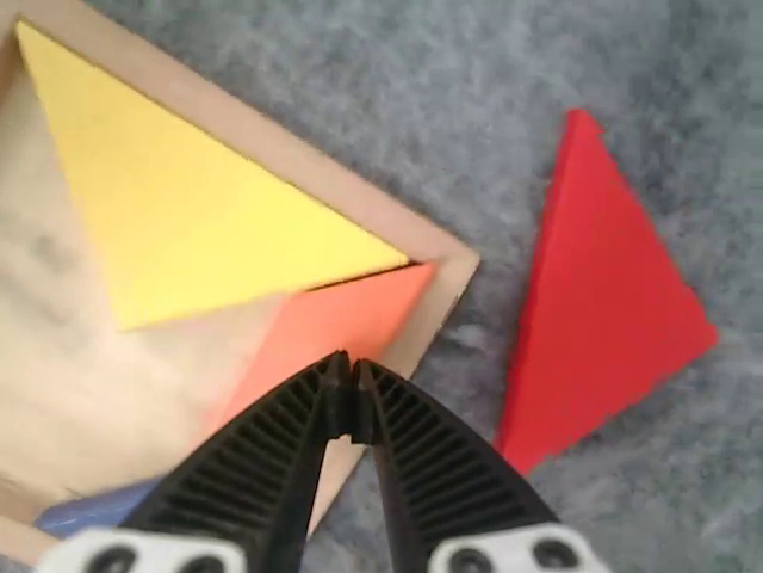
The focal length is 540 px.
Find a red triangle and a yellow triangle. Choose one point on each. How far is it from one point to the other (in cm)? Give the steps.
Red triangle: at (613, 321), depth ~ 13.5 cm
Yellow triangle: at (197, 232), depth ~ 12.4 cm
Difference in the image plane ~ 10.2 cm
Depth difference = 13.5 - 12.4 = 1.1 cm
Total distance = sqrt(difference in the image plane**2 + depth difference**2) = sqrt(10.2**2 + 1.1**2) = 10.3 cm
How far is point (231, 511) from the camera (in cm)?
8.2
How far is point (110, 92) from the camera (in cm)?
11.9
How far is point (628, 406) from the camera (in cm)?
14.7
